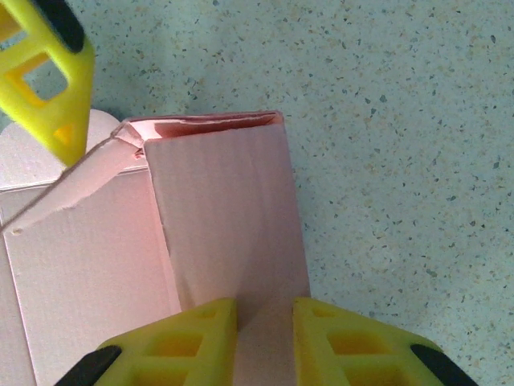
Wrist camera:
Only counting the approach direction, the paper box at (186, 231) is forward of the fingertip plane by 0.5 cm.
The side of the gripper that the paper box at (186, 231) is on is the left.
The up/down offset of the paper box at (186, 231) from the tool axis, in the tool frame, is 2.5 cm up.
